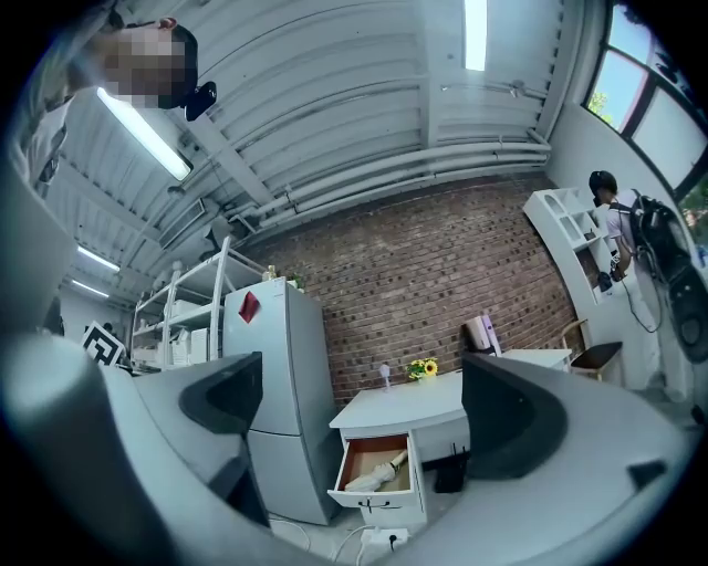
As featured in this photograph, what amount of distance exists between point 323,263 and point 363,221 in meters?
0.65

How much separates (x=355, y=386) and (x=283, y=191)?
2.39 meters

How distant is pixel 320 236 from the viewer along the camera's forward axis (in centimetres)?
190.6

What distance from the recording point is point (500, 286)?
3.948ft

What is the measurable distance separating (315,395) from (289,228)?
1.95m

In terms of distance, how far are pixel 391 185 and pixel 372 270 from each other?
997 millimetres

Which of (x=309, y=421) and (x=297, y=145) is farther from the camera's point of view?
(x=297, y=145)

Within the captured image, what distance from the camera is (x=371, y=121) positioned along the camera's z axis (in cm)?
140.0

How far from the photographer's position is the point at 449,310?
4.117 feet

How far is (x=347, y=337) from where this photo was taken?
137.3 centimetres

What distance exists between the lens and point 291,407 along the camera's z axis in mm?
667

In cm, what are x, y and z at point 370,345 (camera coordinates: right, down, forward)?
(11.5, 56.7, 130.4)

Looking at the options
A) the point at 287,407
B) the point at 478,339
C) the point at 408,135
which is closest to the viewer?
the point at 287,407

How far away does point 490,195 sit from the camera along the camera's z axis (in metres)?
1.58

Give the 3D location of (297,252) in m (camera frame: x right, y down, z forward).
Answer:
(-0.692, -0.279, 1.893)

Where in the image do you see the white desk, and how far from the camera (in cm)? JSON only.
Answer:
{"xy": [403, 405], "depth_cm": 70.2}

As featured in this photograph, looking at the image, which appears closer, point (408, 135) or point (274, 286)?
point (274, 286)

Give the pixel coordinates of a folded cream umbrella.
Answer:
(376, 474)

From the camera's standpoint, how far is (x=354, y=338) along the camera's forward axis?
4.450 feet
